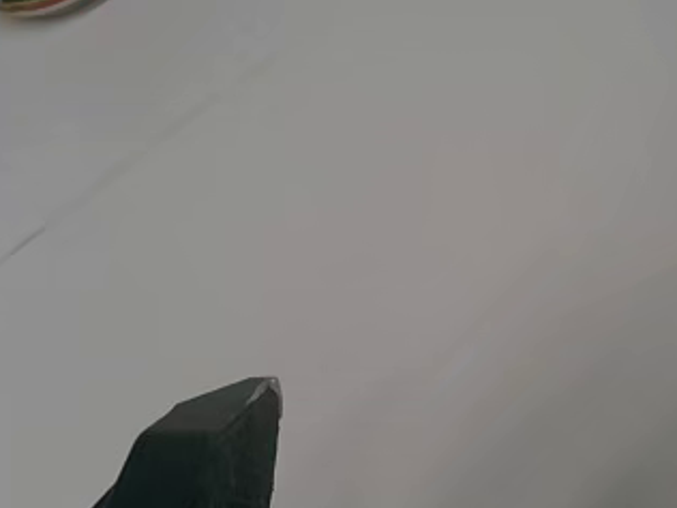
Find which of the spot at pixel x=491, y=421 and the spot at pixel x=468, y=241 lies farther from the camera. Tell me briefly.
the spot at pixel x=468, y=241
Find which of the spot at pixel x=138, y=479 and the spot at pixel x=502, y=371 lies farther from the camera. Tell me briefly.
the spot at pixel x=502, y=371
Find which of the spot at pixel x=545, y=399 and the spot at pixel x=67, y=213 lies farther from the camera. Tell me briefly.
the spot at pixel x=67, y=213
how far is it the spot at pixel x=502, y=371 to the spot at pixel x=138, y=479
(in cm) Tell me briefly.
Straight line: 12.3 cm.
